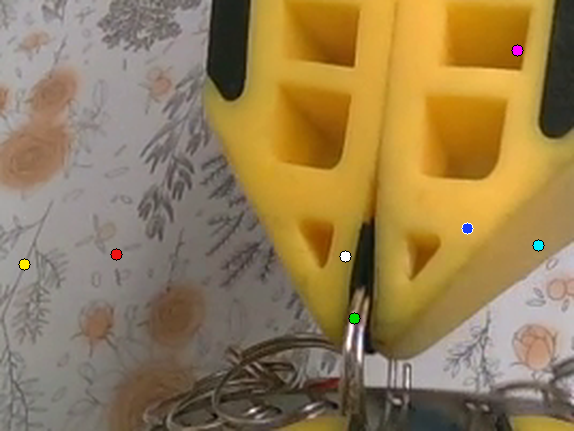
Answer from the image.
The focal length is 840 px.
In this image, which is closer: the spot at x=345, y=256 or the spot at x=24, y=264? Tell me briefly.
The spot at x=345, y=256 sits closer.
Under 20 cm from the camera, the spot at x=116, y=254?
No
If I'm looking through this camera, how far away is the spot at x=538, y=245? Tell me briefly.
It's about 11.1 cm away.
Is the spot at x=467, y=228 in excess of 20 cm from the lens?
No
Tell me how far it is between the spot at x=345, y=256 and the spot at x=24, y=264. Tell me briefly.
Somewhere around 35.6 cm.
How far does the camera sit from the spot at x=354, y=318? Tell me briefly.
10.4 cm from the camera.
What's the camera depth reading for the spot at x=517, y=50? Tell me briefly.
That's 10.1 cm.
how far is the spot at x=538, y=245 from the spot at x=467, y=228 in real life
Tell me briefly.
Approximately 1.8 cm.
